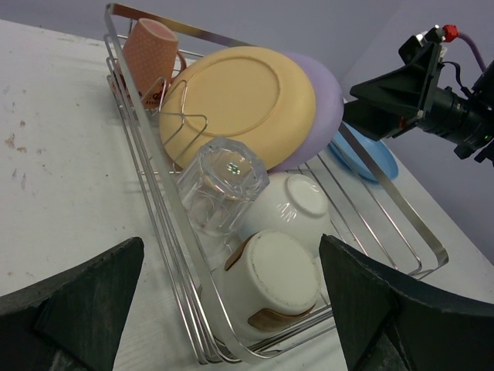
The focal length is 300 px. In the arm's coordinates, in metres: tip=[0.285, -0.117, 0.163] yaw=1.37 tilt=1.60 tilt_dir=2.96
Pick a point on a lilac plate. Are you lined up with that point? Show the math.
Lilac plate: at (328, 117)
Going straight down, the gripper lands at: (157, 334)
Offset right in the picture ≈ 0.128 m
Offset up in the picture ≈ 0.228 m
Picture right, in the arm's axes = (cos(yaw), sin(yaw)) = (cos(1.37), sin(1.37)) = (0.199, 0.980)
Picture up, in the arm's axes = (-sin(yaw), cos(yaw)) = (-0.980, 0.199)
Move = offset right × picture right + offset up × picture up = 0.128 × (0.199, 0.980) + 0.228 × (-0.980, 0.199) = (-0.198, 0.171) m
New position = tip + move = (0.285, -0.117) + (-0.198, 0.171) = (0.087, 0.054) m
Distance to move = √((-0.198)² + 0.171²) = 0.262 m
Lined up (within 0.02 m)? 0.262 ≥ 0.02, so no
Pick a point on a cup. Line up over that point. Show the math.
Cup: at (150, 49)
Going straight down, the gripper lands at: (157, 334)
Offset right in the picture ≈ -0.088 m
Offset up in the picture ≈ 0.264 m
Picture right, in the arm's axes = (cos(yaw), sin(yaw)) = (cos(1.37), sin(1.37)) = (0.199, 0.980)
Picture up, in the arm's axes = (-sin(yaw), cos(yaw)) = (-0.980, 0.199)
Move = offset right × picture right + offset up × picture up = -0.088 × (0.199, 0.980) + 0.264 × (-0.980, 0.199) = (-0.276, -0.034) m
New position = tip + move = (0.285, -0.117) + (-0.276, -0.034) = (0.009, -0.151) m
Distance to move = √((-0.276)² + (-0.034)²) = 0.278 m
Lined up before moving (within 0.02 m)? 0.278 ≥ 0.02, so no
